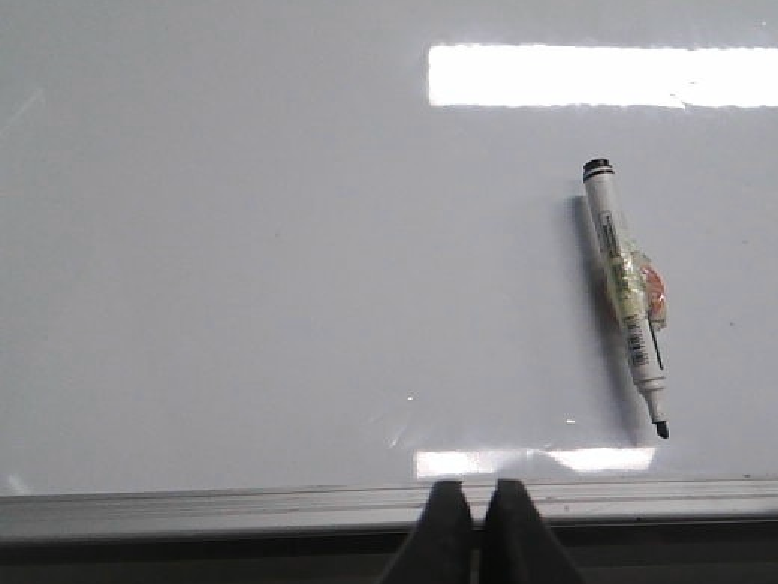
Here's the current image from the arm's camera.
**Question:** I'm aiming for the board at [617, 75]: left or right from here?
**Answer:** right

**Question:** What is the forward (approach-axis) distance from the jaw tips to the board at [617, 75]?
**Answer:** 32.4 cm

